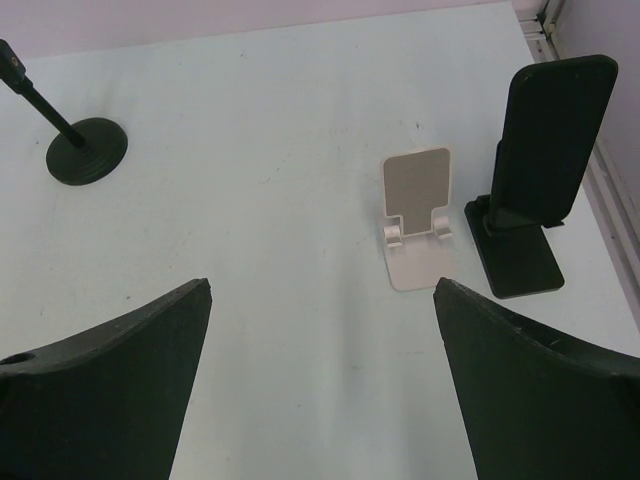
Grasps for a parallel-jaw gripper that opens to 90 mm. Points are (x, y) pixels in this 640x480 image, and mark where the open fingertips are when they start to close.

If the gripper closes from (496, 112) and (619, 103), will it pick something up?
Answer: Yes

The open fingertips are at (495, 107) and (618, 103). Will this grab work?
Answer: Yes

